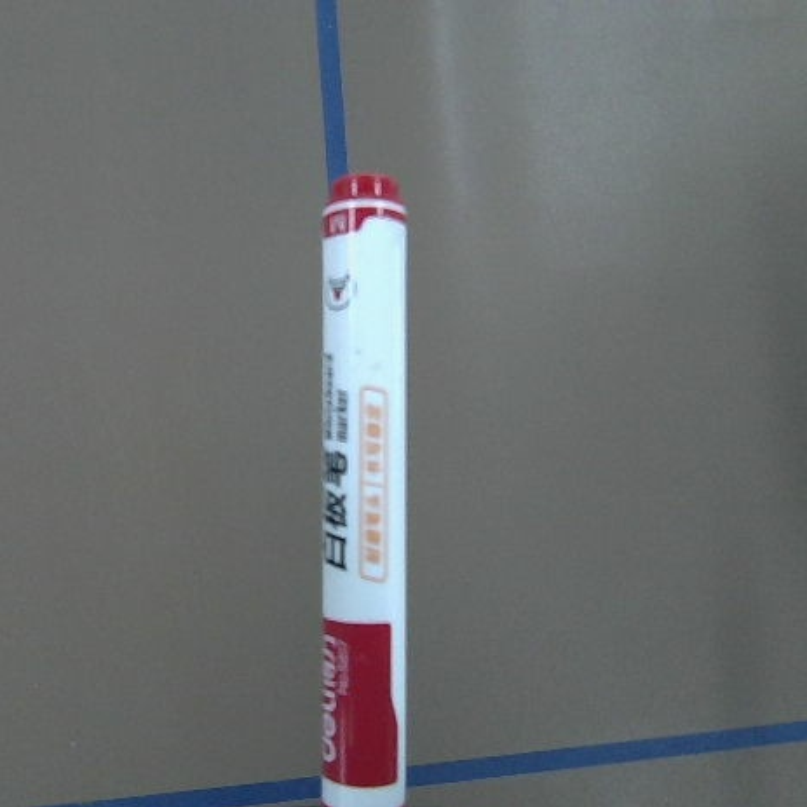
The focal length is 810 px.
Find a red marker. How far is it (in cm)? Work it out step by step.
Position in the image: (365, 213)
Endpoints: (323, 505), (405, 505)
Apparent size = 405 - 323 = 82 px
Physical size ≈ 1.3 cm
Distance from the camera = focal length * physical size / apparent size = 810 * 1.3 / 82 = 12.8 cm
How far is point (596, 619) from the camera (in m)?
0.392
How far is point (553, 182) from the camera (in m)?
0.395
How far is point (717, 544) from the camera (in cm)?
40.1
